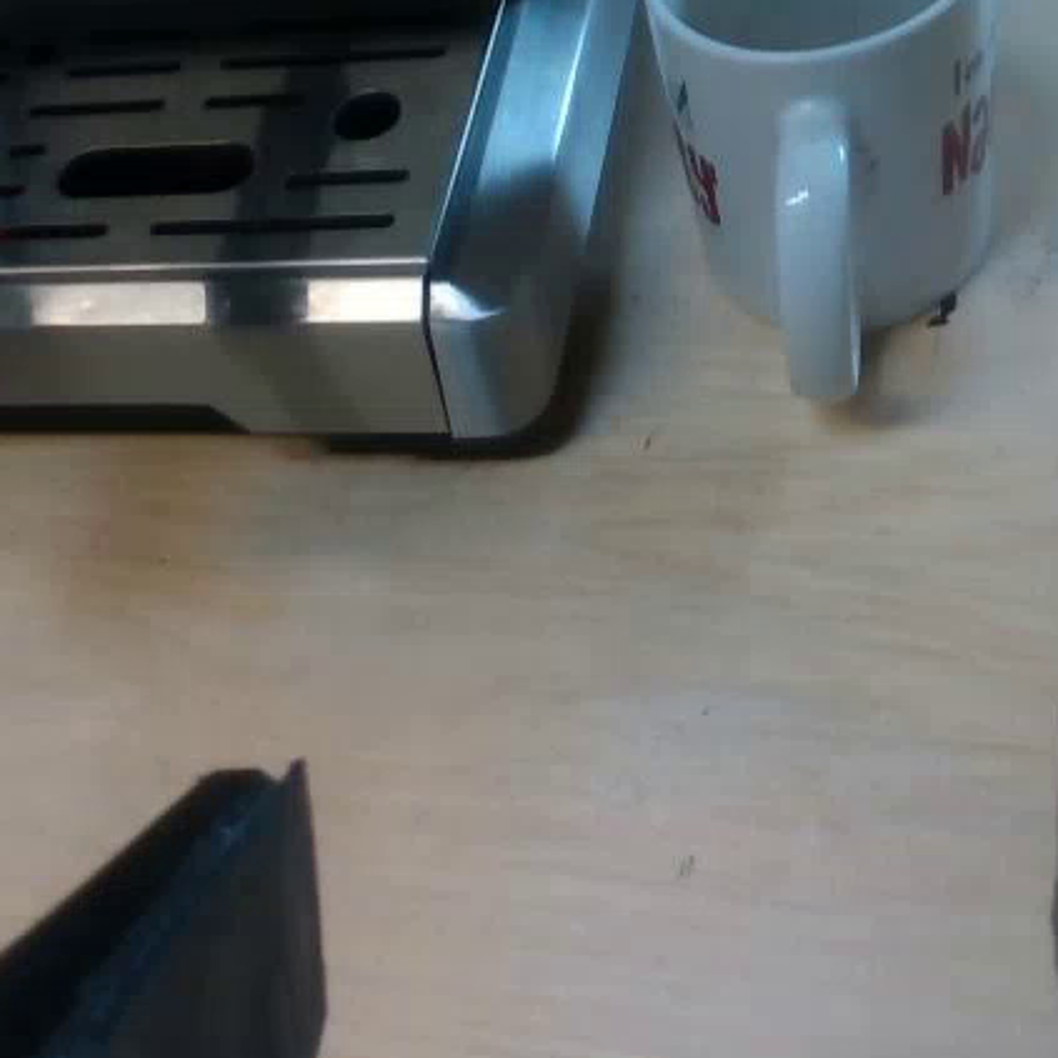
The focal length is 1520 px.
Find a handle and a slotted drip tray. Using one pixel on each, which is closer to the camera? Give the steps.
Handle: at (816, 286), depth ≈ 33.5 cm
Slotted drip tray: at (293, 138), depth ≈ 40.8 cm
Compare the depths: 33.5 < 40.8
Closer: handle
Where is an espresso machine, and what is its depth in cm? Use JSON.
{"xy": [233, 148], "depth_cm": 41.2}
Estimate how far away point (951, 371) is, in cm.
39.7
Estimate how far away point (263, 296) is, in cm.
37.9
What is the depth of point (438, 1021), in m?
0.33
